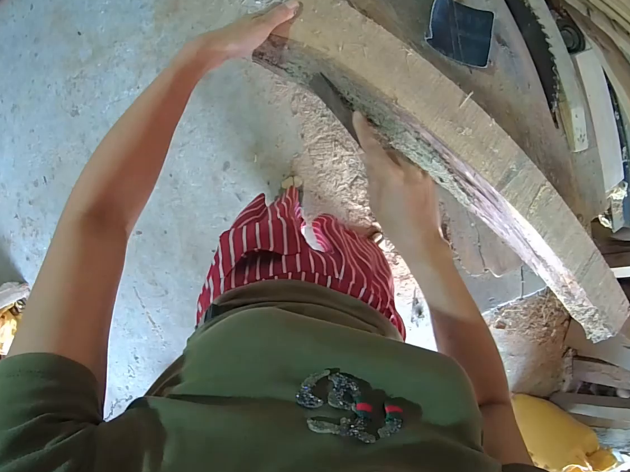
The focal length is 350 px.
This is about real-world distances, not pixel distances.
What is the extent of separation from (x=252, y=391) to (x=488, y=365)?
11.17 inches

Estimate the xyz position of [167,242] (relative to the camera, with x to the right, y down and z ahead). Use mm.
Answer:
(-581, 28, 1276)

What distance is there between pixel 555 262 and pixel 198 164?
3.903 ft

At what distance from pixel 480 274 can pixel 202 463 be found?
1.576 ft

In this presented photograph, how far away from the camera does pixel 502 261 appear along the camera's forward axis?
0.473 m

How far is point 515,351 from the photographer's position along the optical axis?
147.0 cm

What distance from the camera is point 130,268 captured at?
1.333 metres

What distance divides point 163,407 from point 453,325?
11.79 inches

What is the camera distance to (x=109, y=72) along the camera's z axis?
3.697 ft

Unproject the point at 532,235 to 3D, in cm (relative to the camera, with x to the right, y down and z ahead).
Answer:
(31.6, 0.2, 42.7)

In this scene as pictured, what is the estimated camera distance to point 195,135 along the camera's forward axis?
1.208 m

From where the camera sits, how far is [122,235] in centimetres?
26.5

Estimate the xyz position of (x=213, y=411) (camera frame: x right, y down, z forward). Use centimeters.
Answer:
(-5.1, 9.3, 15.9)

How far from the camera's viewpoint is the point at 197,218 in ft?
4.165

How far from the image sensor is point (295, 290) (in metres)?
0.379

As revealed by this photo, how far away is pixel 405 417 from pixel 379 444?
0.030 metres

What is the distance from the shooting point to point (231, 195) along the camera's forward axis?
4.156 ft

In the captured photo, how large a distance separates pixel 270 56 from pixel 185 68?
0.117 m
